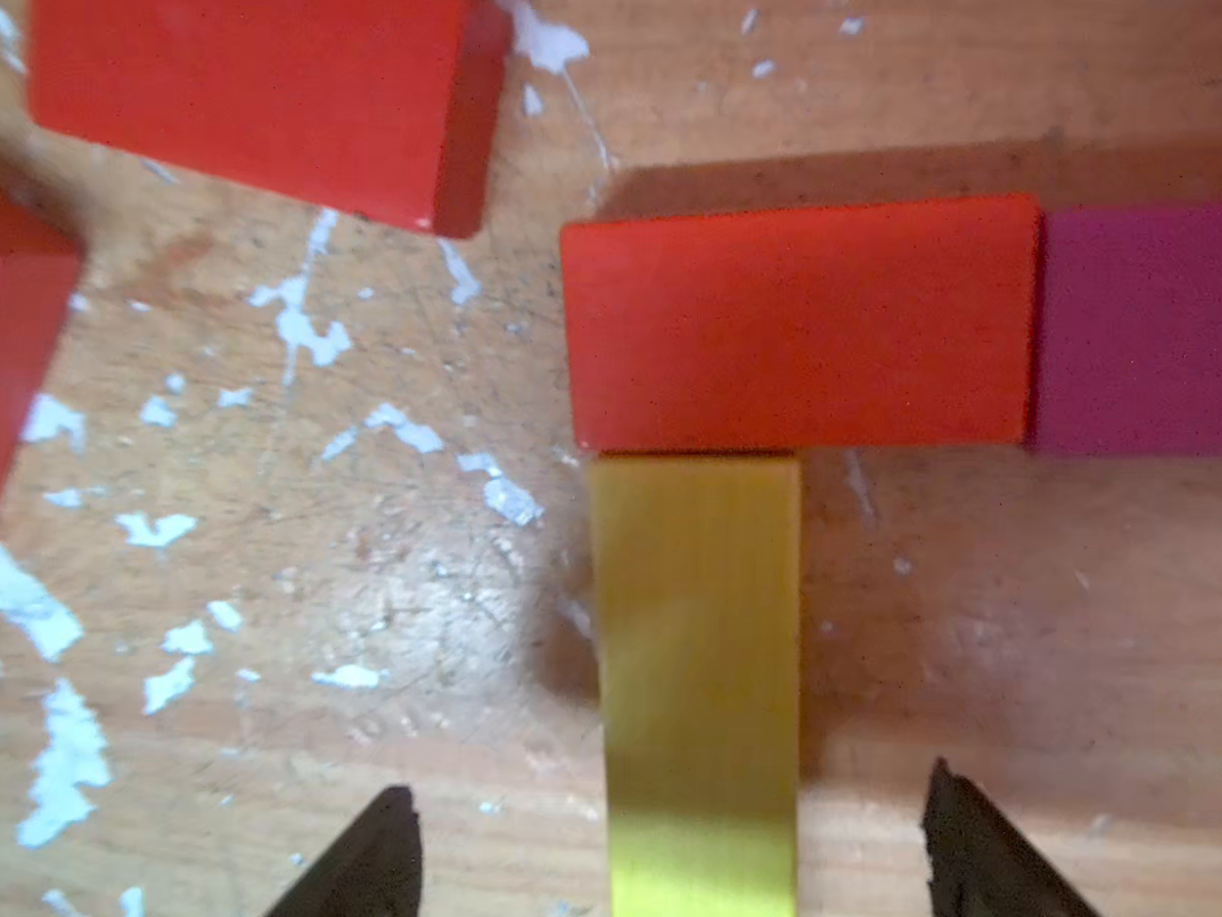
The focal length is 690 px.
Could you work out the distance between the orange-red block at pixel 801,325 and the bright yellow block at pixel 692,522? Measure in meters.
Approx. 0.029m
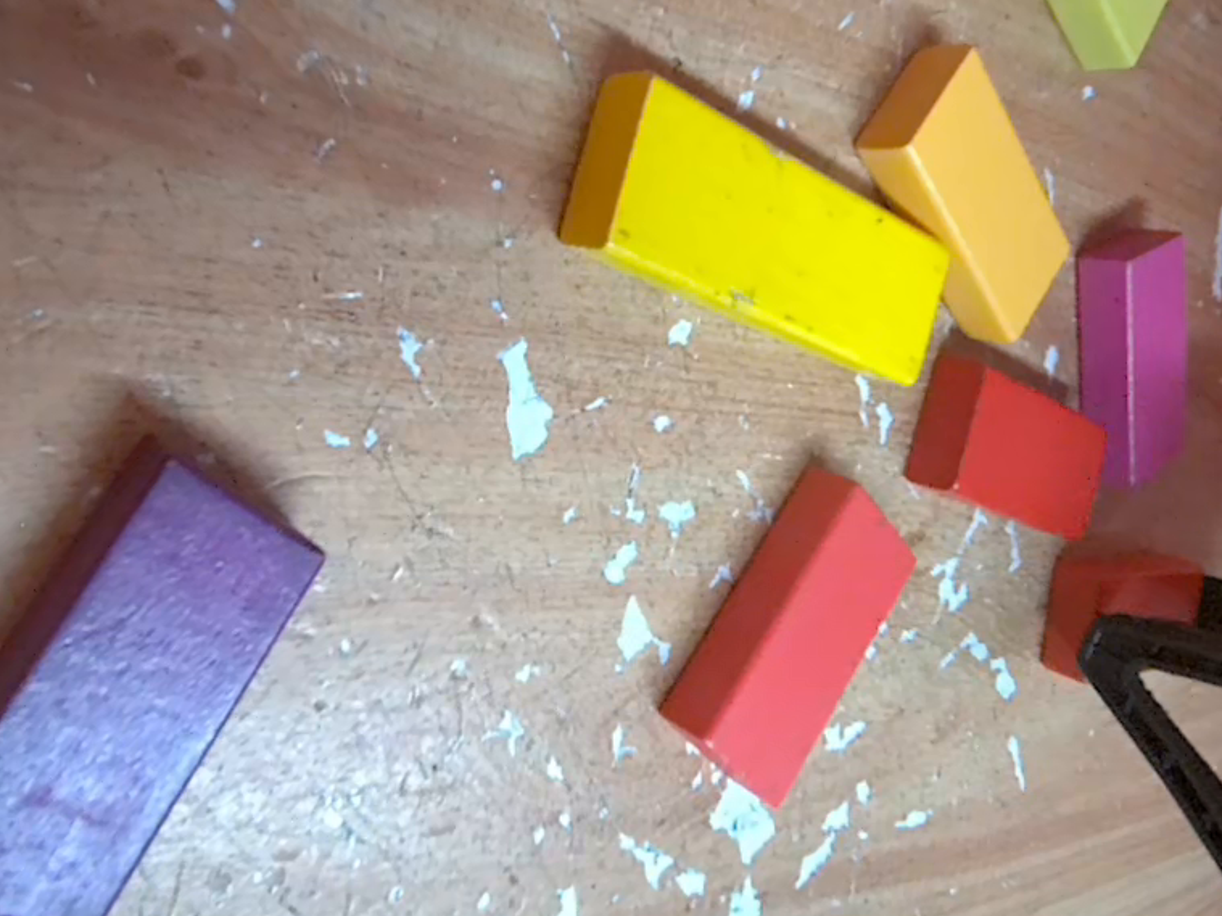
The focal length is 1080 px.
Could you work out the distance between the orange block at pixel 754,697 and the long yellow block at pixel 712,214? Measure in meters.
Approx. 0.092m
